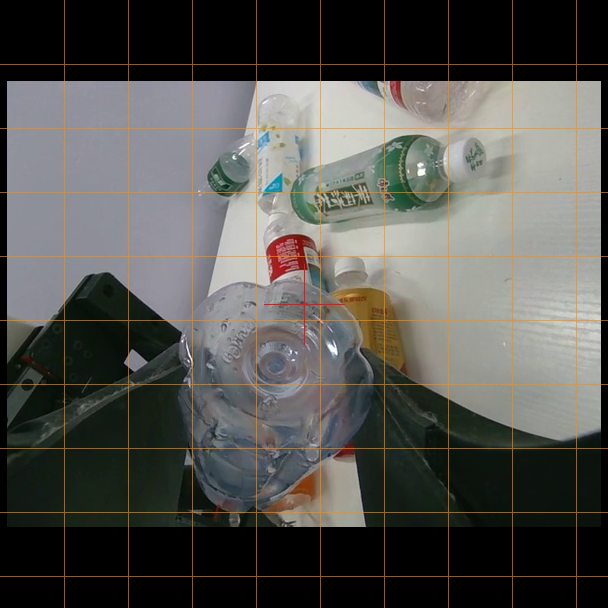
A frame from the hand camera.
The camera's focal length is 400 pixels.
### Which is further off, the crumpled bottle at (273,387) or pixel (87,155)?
I'd go with pixel (87,155).

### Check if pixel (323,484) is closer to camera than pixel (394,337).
no

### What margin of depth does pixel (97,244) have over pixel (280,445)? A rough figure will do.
By about 604 mm.

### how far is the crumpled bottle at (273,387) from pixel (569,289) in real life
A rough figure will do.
Around 239 mm.

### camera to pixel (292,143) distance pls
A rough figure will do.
About 562 mm.

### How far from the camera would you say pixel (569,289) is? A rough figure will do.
About 266 mm from the camera.

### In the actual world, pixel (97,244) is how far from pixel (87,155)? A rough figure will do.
roughly 158 mm

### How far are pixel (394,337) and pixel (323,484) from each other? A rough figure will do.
Approximately 183 mm.

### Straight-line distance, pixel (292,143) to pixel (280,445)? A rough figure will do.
Around 527 mm.

